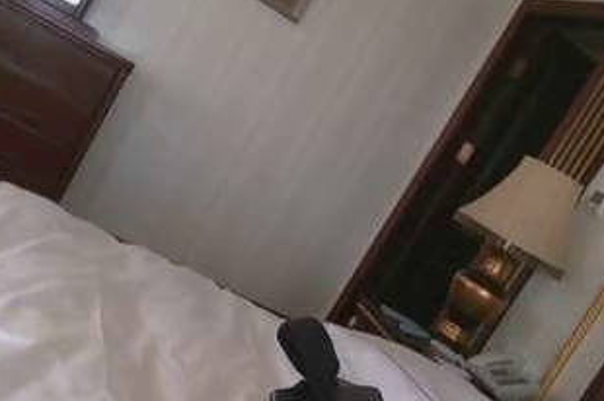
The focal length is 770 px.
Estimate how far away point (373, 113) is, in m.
3.785
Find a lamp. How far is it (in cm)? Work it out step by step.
Pixel: (528, 209)
Edge pixels: (447, 300), (575, 181)
Span in the image = sqrt((575 - 447)^2 + (300 - 181)^2) = 175 px
Real span: about 60.3 cm
Depth = focal length * real span / span in the image = 770 * 60.3 / 175 = 265.3 cm
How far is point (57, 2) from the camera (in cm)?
322.5
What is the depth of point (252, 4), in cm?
347.2
